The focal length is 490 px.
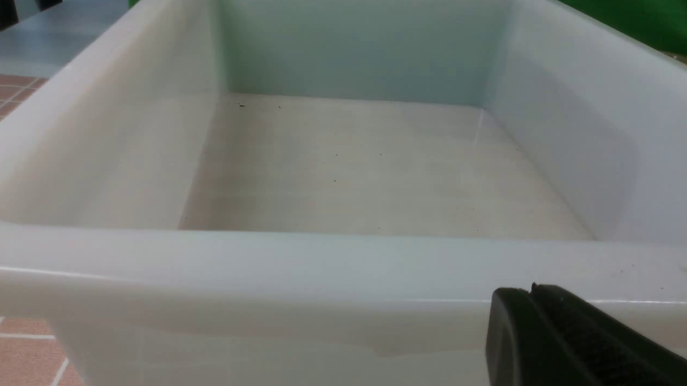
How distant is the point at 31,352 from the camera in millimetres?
269

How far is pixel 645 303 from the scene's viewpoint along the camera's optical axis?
134mm

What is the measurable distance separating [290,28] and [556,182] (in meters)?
0.327

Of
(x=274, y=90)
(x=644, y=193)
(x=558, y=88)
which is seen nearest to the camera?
(x=644, y=193)

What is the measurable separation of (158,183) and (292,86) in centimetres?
29.8

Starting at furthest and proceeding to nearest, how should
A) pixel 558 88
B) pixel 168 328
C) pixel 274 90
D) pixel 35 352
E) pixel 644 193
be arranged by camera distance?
pixel 274 90 → pixel 558 88 → pixel 644 193 → pixel 35 352 → pixel 168 328

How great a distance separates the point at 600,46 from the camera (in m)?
0.406

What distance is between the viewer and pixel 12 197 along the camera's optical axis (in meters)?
0.167

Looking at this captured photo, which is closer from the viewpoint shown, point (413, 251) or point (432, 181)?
point (413, 251)

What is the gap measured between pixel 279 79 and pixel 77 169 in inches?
15.59

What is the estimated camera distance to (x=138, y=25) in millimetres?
317

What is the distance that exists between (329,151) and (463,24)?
0.225 metres

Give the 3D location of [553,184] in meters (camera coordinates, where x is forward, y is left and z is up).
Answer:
(0.466, -0.199, 0.008)

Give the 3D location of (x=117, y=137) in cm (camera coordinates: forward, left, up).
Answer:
(26.0, 11.9, 2.9)

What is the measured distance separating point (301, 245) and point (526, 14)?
478mm

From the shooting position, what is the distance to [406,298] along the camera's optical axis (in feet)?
0.424

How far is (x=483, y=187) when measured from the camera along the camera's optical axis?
464 mm

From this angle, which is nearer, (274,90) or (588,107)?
(588,107)

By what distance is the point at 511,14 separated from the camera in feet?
1.820

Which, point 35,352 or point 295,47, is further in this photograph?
point 295,47

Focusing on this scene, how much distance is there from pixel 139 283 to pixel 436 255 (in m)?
0.082

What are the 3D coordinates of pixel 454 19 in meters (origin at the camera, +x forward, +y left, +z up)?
(0.561, -0.126, 0.198)

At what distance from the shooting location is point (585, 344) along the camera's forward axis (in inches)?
3.66
